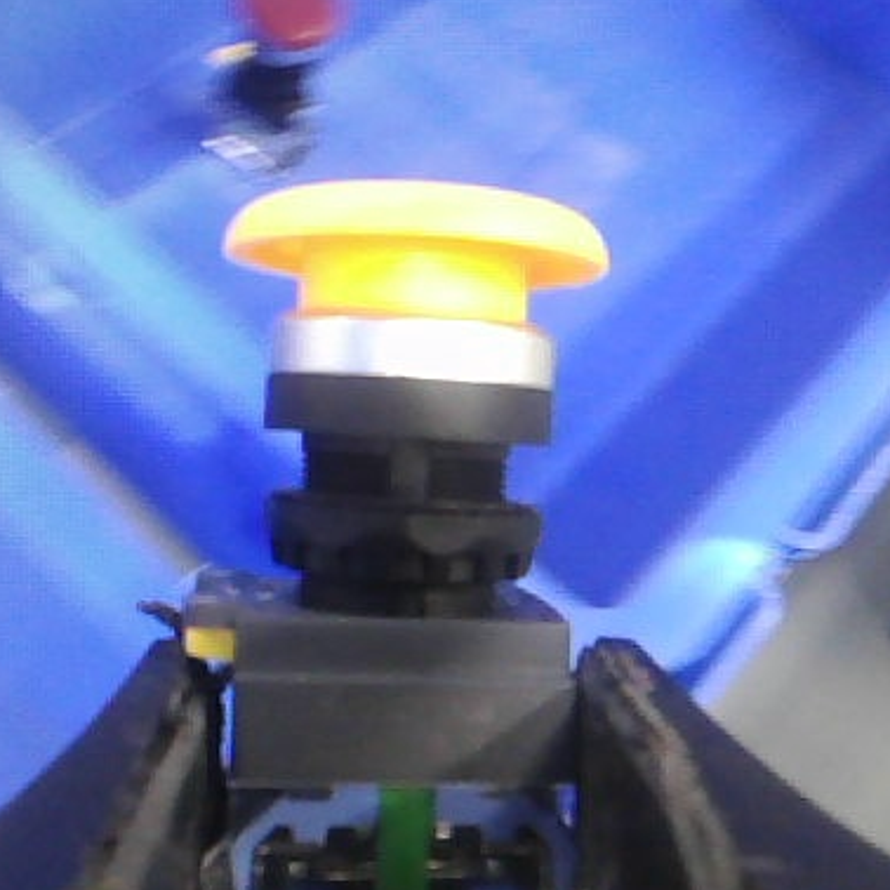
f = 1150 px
Operator: Which one is closer up, the yellow button near column 373, row 248 or the red button near column 288, row 3? Return JSON.
Robot: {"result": "yellow button"}
Operator: Measure how far the yellow button near column 373, row 248 and the red button near column 288, row 3 are from each other. In inches, please. Round it. Return JSON.
Robot: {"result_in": 14}
